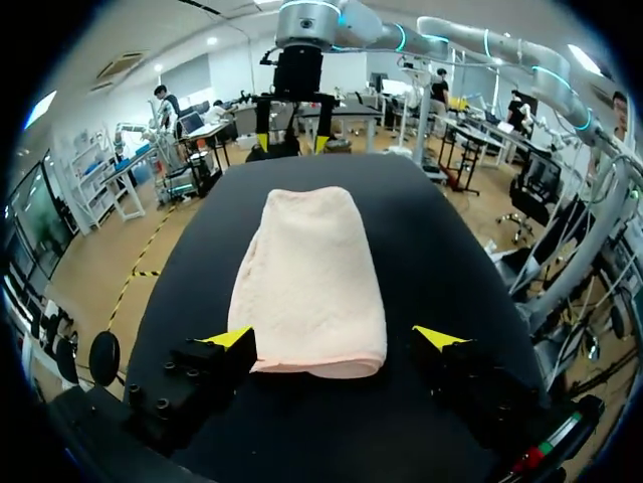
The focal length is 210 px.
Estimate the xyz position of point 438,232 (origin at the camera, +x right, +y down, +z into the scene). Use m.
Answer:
(0.223, -0.034, 0.399)

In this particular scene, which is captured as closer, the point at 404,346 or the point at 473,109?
the point at 404,346

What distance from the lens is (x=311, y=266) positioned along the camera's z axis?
12.51 inches

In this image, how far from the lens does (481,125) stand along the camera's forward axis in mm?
2280

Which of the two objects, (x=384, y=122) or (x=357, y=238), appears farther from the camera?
(x=384, y=122)

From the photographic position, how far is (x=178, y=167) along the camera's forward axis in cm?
185.9

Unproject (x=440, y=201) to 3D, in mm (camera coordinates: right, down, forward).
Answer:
(282, -121, 484)

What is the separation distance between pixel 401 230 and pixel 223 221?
0.39 metres

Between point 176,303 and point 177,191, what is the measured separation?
7.285ft

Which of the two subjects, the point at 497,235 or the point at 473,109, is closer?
the point at 497,235

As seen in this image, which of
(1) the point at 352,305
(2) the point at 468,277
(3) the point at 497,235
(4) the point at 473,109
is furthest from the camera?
(4) the point at 473,109

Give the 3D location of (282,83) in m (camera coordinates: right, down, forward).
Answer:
(-0.074, -0.261, 0.254)

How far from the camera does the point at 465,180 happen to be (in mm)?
2010

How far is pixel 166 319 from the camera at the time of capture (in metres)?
0.26

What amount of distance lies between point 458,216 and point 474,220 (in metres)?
1.50

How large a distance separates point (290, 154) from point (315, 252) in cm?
149.6

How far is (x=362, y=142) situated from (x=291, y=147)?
4.816 ft

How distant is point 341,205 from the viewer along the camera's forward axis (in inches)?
15.23

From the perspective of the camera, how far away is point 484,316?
10.23 inches

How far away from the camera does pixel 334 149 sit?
198.8 cm

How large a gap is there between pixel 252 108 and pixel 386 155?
9.814 ft

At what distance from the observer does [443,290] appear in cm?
30.2

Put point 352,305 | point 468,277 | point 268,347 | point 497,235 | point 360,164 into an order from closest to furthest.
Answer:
1. point 268,347
2. point 352,305
3. point 468,277
4. point 360,164
5. point 497,235
